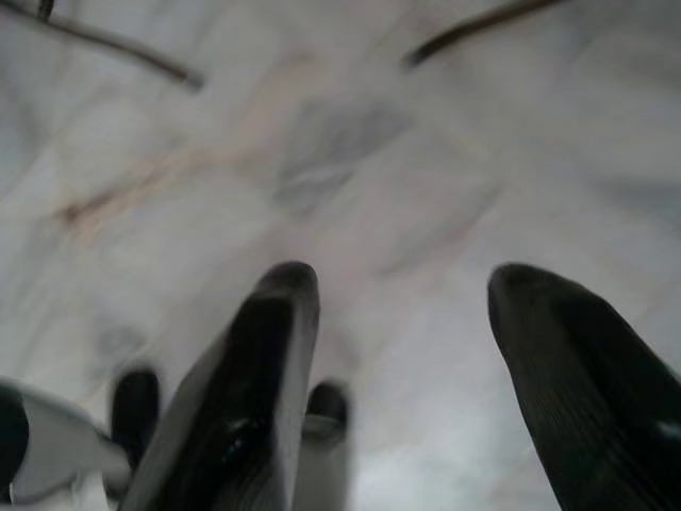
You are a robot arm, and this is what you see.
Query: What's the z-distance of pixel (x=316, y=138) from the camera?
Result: 74.6 cm
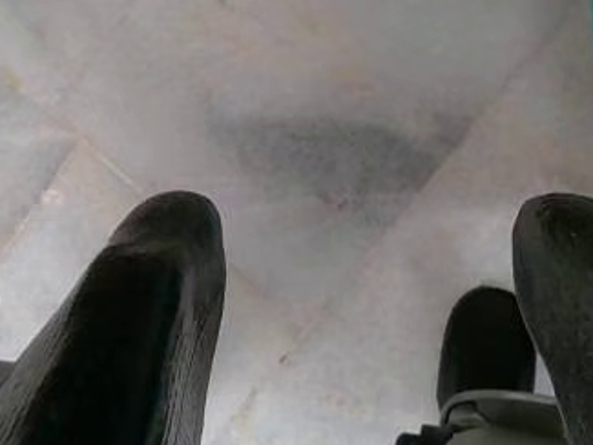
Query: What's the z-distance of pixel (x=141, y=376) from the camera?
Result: 6.2 cm
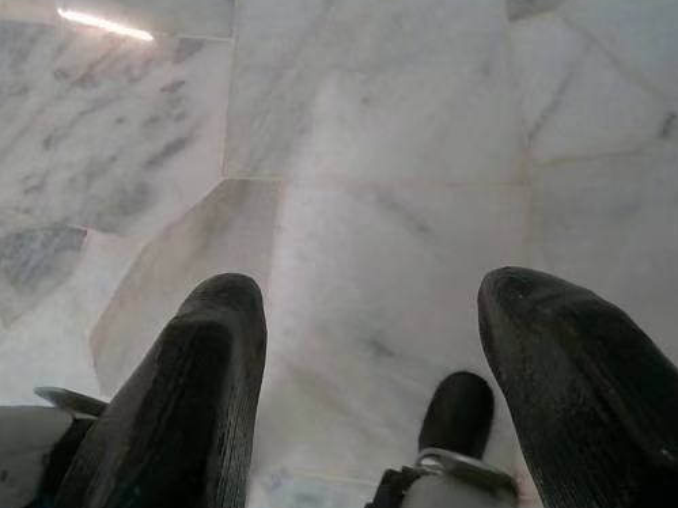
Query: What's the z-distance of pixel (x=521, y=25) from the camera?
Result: 72.7 cm
